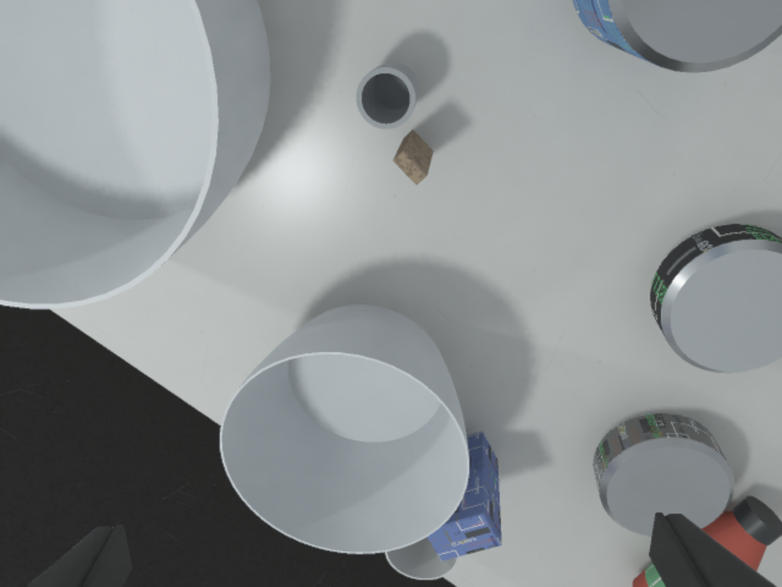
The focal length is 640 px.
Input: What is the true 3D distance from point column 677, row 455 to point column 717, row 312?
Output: About 102 mm.
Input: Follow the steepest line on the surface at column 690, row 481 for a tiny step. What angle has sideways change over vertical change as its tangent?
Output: About 90°.
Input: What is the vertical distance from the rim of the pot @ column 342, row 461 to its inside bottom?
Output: About 88 mm.
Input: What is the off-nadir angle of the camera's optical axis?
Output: About 26°.
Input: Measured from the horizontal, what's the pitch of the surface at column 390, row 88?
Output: About 0°.
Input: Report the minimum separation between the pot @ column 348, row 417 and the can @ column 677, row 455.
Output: About 103 mm.
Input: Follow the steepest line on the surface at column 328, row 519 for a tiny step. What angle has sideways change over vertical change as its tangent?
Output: About 7°.
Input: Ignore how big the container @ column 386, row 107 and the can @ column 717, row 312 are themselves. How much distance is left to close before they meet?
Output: About 174 mm.
